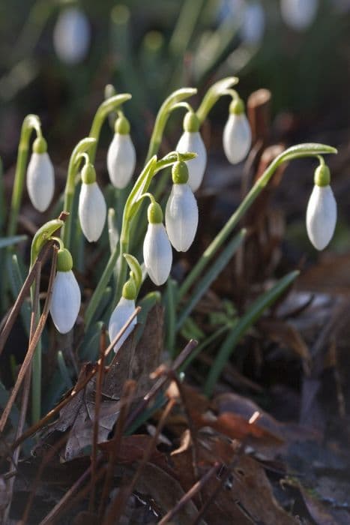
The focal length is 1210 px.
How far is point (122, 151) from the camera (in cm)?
39.7
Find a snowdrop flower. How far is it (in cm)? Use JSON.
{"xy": [181, 210], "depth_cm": 35.0}
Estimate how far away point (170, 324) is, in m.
0.412
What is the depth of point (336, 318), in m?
0.478
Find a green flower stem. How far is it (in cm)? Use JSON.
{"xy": [37, 355], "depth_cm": 37.0}
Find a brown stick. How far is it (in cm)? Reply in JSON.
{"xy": [97, 418], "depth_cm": 33.4}
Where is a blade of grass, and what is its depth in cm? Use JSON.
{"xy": [243, 328], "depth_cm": 42.8}
